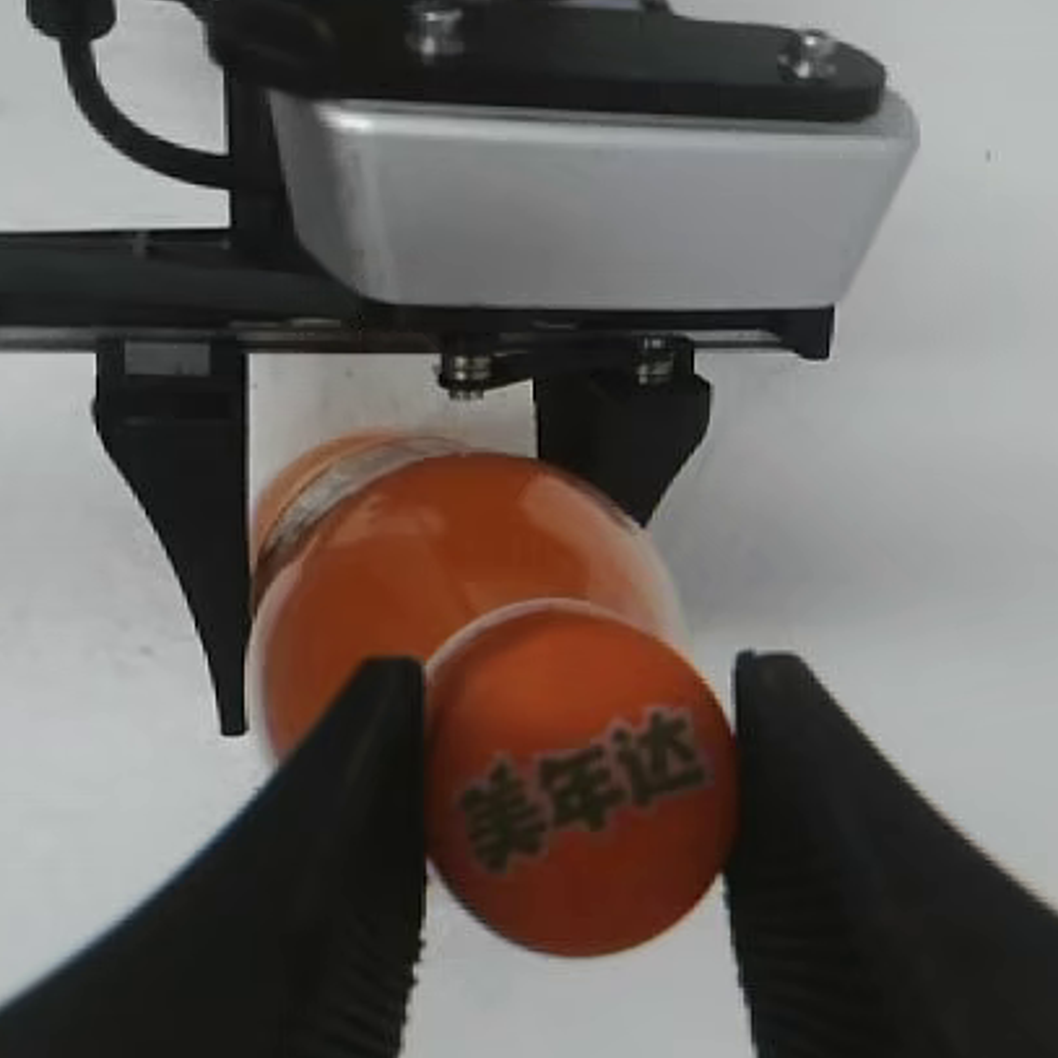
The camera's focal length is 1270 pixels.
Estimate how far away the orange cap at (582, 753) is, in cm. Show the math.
Physical size ≈ 3.0 cm
Endpoints: (582, 609), (582, 955)
Apparent size = 955 - 609 = 346 px
Depth = focal length * physical size / apparent size = 1270 * 3.0 / 346 = 11.0 cm
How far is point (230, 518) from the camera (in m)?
0.22
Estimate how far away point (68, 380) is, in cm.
32.2
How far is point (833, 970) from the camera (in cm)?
8.1
